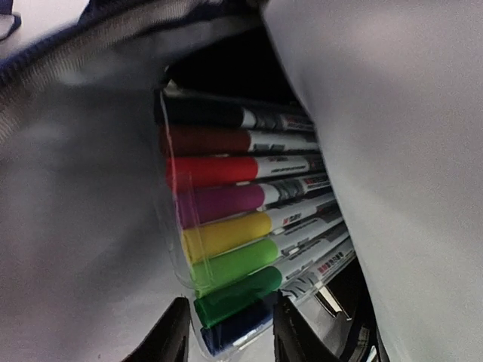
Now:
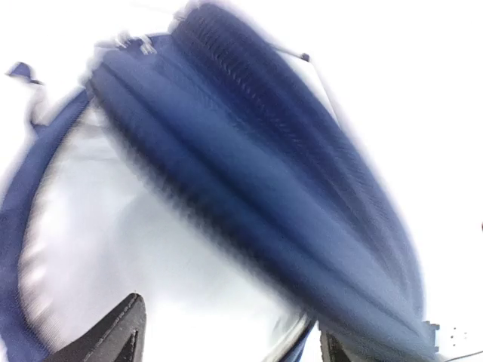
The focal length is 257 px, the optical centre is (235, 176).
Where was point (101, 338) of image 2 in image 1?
on the gripper
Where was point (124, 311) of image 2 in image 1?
on the gripper
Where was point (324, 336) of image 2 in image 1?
on the gripper
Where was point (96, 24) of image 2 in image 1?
out of view
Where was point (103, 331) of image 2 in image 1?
on the gripper
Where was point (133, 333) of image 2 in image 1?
on the gripper
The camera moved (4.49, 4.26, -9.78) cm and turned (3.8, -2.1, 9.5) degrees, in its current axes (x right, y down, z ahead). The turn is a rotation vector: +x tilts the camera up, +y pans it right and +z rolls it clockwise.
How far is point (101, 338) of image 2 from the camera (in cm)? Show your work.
Match in image 1: it moves with the camera, so can't triangulate
Estimated depth ≈ 5.6 cm
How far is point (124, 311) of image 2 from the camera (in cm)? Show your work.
Match in image 1: it moves with the camera, so can't triangulate
Estimated depth ≈ 7.3 cm
